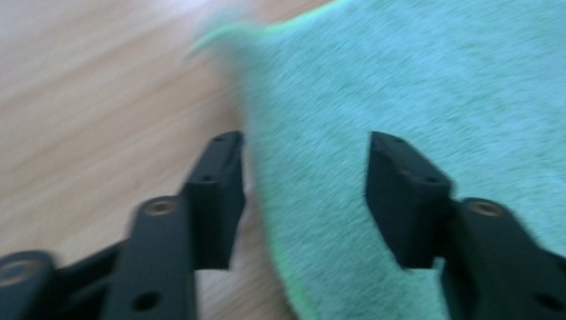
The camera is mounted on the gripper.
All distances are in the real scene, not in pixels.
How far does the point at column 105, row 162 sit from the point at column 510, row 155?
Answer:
about 179 millimeters
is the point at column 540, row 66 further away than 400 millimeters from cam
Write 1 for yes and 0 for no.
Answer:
0
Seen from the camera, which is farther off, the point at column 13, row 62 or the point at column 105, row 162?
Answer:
the point at column 13, row 62
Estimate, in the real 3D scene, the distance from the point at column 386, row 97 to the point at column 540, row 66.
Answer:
about 84 millimeters
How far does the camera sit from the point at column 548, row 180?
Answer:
about 129 millimeters
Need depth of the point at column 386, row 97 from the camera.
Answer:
about 137 millimeters
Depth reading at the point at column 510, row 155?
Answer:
about 134 millimeters
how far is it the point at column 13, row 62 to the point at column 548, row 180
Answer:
about 260 millimeters
